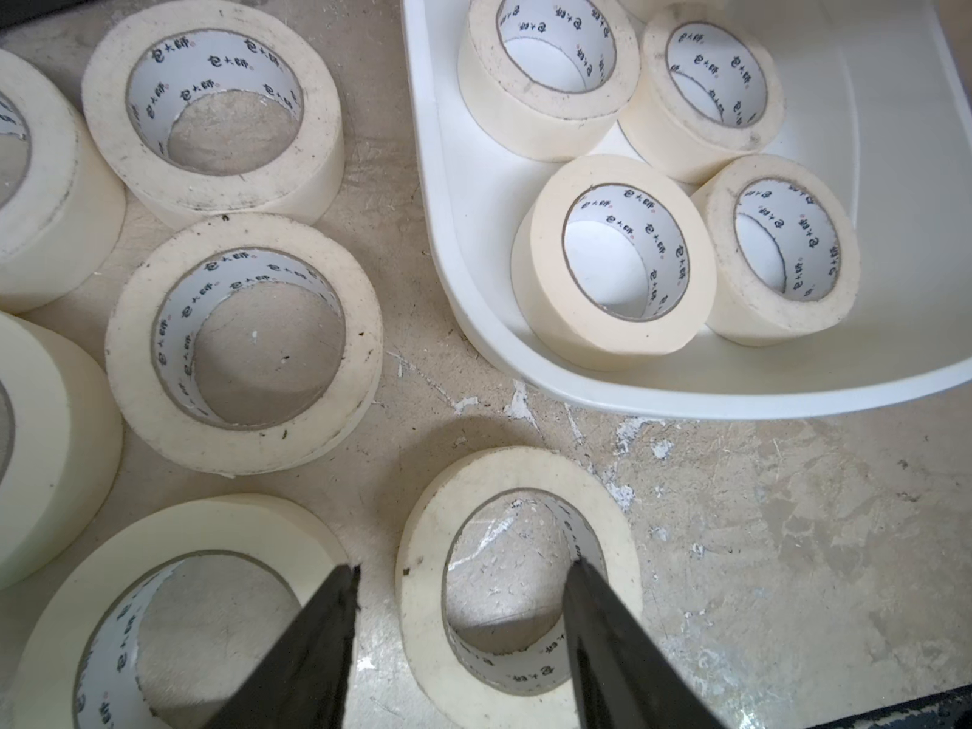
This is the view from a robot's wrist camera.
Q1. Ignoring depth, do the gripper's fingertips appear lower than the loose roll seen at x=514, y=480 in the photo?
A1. Yes.

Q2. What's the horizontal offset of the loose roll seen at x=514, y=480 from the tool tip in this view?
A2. The side-to-side move that centers the gripper on the loose roll seen at x=514, y=480 is 22 millimeters to the right.

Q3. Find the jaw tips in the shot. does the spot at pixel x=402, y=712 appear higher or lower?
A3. In the shot, the spot at pixel x=402, y=712 appears lower than the jaw tips.

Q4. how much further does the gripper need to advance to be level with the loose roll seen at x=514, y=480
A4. The axial distance from the jaws to the loose roll seen at x=514, y=480 is 85 millimeters.

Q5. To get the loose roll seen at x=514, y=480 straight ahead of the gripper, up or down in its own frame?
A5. For pointing at the loose roll seen at x=514, y=480, the required vertical shift in the gripper's frame is down.

